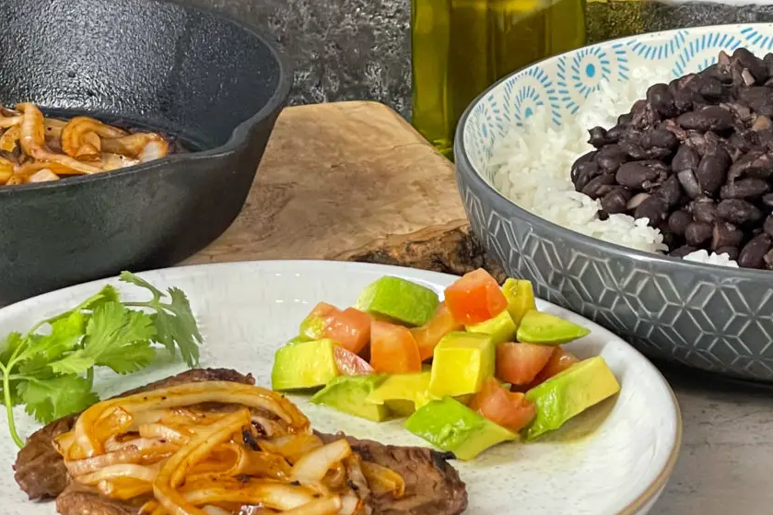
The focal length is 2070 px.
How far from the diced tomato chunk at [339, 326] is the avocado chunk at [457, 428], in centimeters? That's roughly 7 cm.
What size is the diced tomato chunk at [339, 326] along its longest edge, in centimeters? Approximately 2 cm.
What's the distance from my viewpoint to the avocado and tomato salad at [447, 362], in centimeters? Roughly 70 cm from the viewpoint.
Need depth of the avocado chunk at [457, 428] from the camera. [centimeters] It's roughly 68 cm from the lens.
